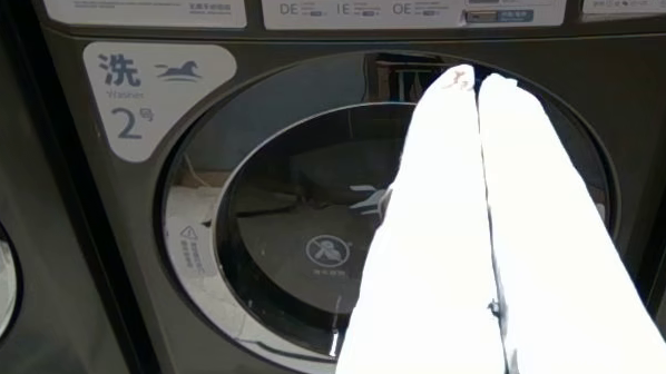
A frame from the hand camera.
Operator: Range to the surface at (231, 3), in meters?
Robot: Approximately 0.669 m.
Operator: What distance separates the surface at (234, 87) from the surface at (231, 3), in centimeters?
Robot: Estimated: 9.4 cm.
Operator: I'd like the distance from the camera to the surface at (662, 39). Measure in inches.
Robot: Around 27.1 in.
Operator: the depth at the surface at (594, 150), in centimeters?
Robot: About 78.6 cm from the camera.
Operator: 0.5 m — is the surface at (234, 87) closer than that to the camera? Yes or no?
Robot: no
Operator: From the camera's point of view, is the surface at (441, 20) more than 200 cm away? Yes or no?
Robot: no
